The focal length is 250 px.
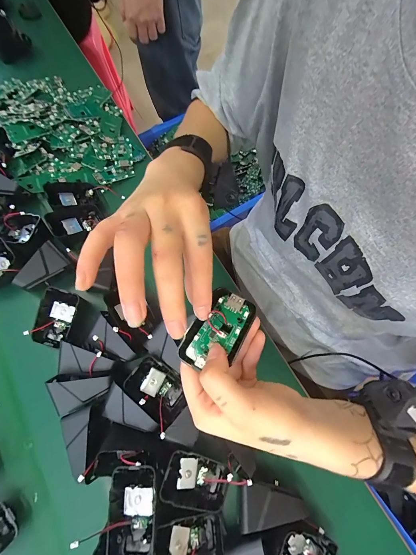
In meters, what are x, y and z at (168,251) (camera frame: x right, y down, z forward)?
(-0.024, -0.016, 0.155)

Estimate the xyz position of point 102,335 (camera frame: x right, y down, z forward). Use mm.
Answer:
(-120, 66, 289)

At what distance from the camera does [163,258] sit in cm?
15.3

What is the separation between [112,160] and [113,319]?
10.84 inches

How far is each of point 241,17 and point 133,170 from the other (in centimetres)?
24.4

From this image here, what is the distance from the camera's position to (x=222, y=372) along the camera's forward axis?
0.588ft

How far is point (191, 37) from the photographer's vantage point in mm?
678

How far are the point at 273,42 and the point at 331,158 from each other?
11.8 centimetres

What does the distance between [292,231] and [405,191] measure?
12.7cm

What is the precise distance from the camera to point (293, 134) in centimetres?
22.6

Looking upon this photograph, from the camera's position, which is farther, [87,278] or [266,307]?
[266,307]

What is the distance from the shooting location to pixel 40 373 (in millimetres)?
316

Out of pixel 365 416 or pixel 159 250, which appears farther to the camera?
pixel 365 416

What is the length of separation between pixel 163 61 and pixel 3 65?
0.408 m

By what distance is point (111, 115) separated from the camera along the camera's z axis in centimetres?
44.6

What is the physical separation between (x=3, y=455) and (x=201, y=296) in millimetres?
311

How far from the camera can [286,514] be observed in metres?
0.242

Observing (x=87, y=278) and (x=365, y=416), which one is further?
(x=365, y=416)

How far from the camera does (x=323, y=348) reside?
0.408 metres

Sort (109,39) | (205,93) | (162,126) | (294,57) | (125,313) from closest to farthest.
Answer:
(125,313)
(294,57)
(205,93)
(162,126)
(109,39)

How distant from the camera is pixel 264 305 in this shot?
422 mm

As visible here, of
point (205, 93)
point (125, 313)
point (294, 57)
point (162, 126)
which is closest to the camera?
point (125, 313)

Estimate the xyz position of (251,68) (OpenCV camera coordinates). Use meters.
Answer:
(0.045, -0.217, 0.258)
